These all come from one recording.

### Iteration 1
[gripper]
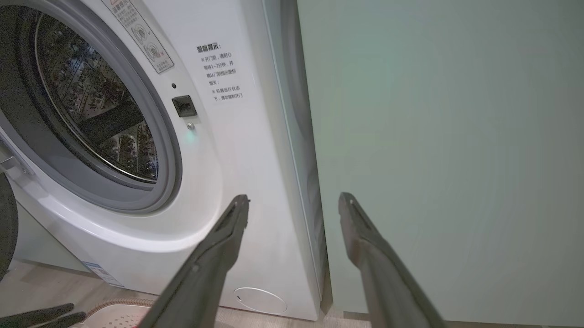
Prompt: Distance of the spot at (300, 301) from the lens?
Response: 409 mm, roughly.

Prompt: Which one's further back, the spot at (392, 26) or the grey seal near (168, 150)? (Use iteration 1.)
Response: The grey seal near (168, 150) is deeper.


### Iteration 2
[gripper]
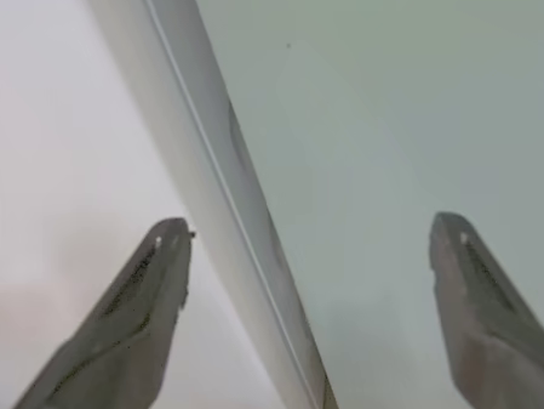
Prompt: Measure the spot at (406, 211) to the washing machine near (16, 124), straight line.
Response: I get 186 mm.


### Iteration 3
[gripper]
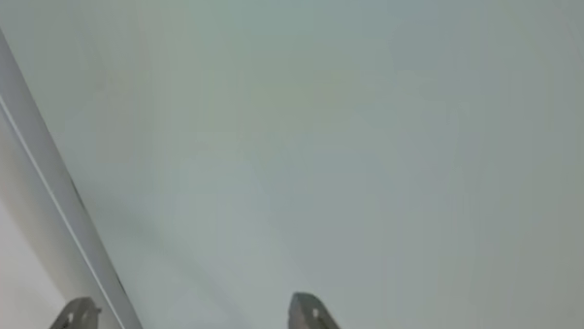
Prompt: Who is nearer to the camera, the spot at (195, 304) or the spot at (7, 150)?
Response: Going with the spot at (7, 150).

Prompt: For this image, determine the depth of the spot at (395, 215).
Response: It's about 285 mm away.

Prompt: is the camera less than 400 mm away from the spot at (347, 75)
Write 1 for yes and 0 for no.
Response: 1


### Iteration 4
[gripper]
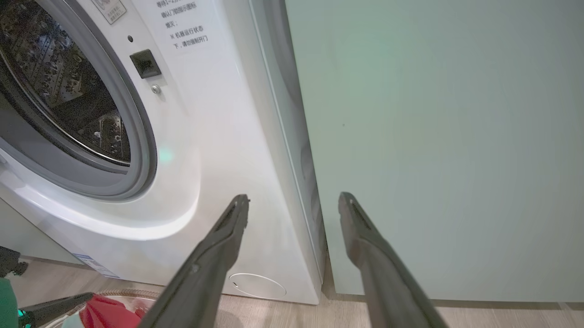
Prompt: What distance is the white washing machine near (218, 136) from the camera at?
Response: Roughly 211 mm.

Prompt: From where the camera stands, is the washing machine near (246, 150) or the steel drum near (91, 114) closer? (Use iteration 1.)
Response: Closer: the washing machine

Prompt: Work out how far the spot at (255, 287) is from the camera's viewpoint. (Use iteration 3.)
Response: It's 299 mm away.

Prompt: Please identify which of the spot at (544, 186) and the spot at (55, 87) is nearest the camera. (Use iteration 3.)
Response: That would be the spot at (55, 87).

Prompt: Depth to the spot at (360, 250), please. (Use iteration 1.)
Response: About 77 mm.

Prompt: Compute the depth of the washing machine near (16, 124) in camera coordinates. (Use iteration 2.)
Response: Approximately 266 mm.

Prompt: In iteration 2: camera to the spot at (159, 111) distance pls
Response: It's 265 mm away.

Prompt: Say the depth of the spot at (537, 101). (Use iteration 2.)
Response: Somewhere near 242 mm.

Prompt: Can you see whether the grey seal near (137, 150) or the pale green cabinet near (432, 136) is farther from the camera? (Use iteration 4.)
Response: The grey seal is the more distant one.

